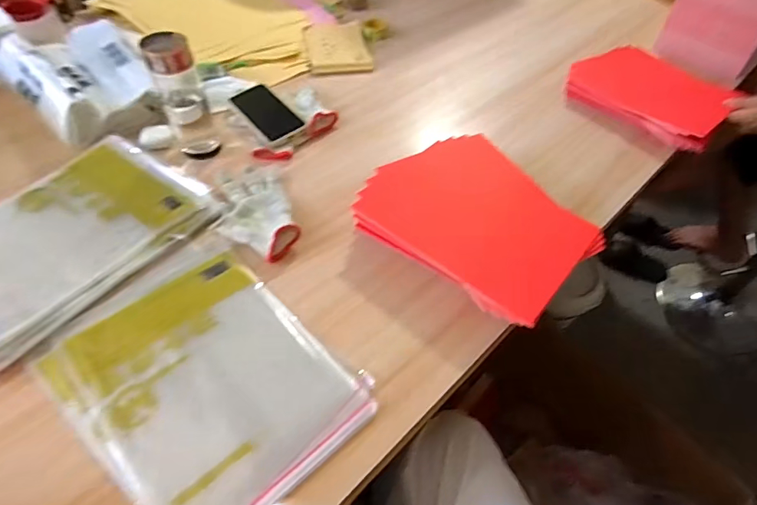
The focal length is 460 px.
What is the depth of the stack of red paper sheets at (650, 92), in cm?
96.0
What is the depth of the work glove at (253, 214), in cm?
67.9
